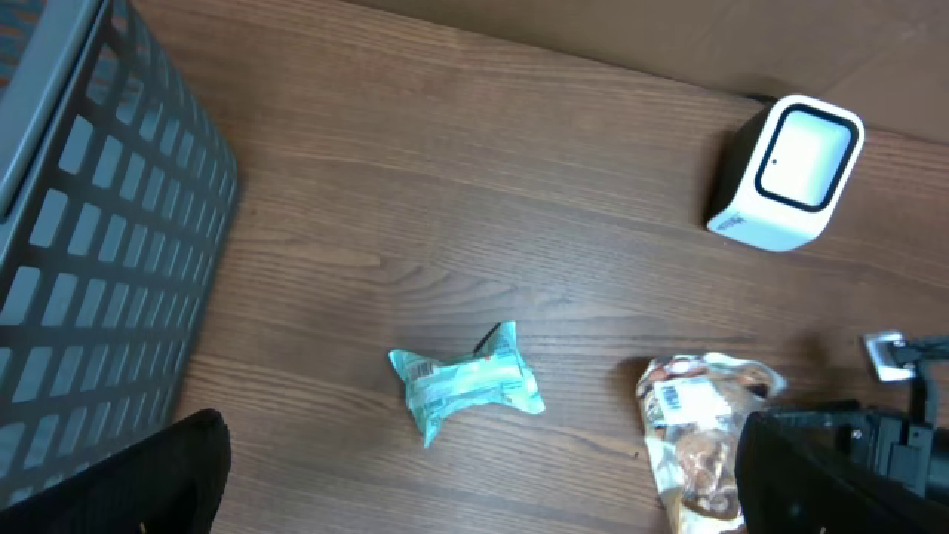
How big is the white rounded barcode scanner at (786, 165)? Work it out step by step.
Physical size ≈ 13.8 cm
Opposite edges: (752, 245), (815, 100)
Size in pixels = √((815 − 752)² + (245 − 100)²) = 158 px
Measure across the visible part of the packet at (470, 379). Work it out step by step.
Physical size ≈ 10.6 cm
Opposite edges: (407, 399), (525, 363)
Size in pixels = √((525 − 407)² + (399 − 363)²) = 123 px
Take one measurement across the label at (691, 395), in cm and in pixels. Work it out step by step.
Physical size ≈ 3.7 cm
Opposite edges: (688, 379), (696, 421)
Size in pixels = √((696 − 688)² + (421 − 379)²) = 43 px
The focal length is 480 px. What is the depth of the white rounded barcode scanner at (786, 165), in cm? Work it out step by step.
Distance = focal length × physical size ÷ size in pixels = 480 × 13.8 ÷ 158 = 41.9 cm
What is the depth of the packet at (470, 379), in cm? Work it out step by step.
Distance = focal length × physical size ÷ size in pixels = 480 × 10.6 ÷ 123 = 41.4 cm
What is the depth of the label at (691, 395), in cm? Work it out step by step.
Distance = focal length × physical size ÷ size in pixels = 480 × 3.7 ÷ 43 = 41.3 cm
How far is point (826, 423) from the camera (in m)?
0.368
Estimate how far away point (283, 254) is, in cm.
45.4
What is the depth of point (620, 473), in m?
0.446
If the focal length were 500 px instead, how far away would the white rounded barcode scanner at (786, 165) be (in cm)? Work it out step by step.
Distance = focal length × physical size ÷ size in pixels = 500 × 13.8 ÷ 158 = 43.7 cm
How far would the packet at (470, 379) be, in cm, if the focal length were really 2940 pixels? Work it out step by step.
Distance = focal length × physical size ÷ size in pixels = 2940 × 10.6 ÷ 123 = 253.4 cm
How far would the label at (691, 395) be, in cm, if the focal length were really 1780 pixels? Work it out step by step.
Distance = focal length × physical size ÷ size in pixels = 1780 × 3.7 ÷ 43 = 153.2 cm
